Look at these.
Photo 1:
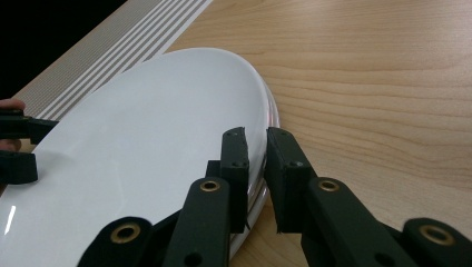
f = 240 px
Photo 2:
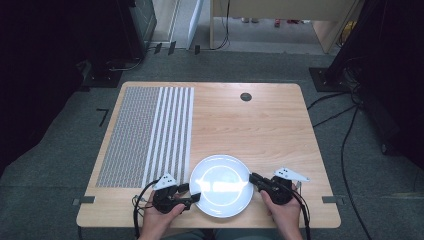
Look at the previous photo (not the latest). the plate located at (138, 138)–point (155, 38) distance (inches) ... 7.9
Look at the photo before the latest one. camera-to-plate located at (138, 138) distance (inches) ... 7.6
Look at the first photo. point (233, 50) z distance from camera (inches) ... 9.2
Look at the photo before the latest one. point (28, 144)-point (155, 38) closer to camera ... point (28, 144)
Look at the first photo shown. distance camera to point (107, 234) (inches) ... 2.1
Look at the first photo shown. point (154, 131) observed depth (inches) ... 7.6
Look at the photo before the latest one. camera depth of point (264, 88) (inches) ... 5.2
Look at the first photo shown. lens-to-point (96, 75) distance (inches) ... 13.2
